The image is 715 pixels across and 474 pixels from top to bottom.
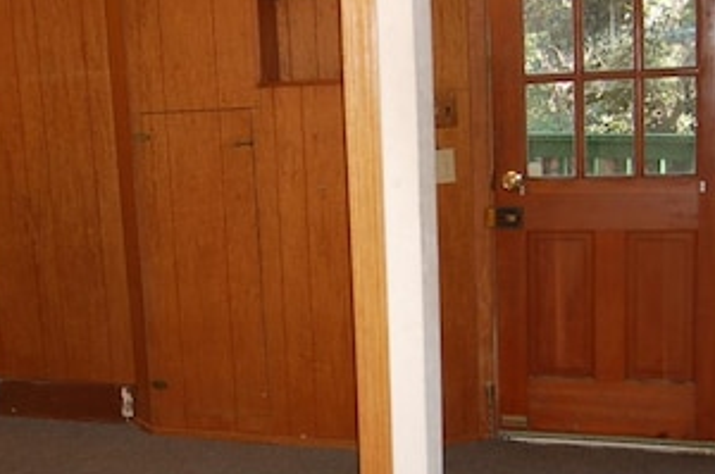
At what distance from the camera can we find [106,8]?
4.81m

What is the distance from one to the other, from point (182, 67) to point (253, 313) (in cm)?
101

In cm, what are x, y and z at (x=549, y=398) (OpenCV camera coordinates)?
(72, 62, 464)

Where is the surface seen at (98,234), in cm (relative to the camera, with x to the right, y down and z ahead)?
(-111, -1, 502)

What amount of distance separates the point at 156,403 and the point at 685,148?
227 cm

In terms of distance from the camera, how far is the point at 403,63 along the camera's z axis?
7.88 feet

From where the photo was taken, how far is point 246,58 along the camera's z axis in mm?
4584

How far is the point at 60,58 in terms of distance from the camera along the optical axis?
4.95m

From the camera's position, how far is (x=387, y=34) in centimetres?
240

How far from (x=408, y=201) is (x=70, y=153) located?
291 cm

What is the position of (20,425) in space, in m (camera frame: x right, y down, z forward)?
(-1.48, 0.83, 5.09)

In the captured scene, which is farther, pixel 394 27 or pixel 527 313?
pixel 527 313

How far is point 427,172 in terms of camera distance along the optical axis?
250 centimetres

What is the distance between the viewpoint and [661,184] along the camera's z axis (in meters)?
4.41

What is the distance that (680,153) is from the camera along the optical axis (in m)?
4.42

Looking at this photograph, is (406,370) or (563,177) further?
(563,177)

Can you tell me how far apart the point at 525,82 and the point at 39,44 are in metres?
2.02

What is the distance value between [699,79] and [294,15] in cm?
150

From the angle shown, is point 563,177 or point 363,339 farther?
point 563,177

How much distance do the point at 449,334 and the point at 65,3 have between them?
2.08 meters

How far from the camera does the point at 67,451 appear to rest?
4707 mm
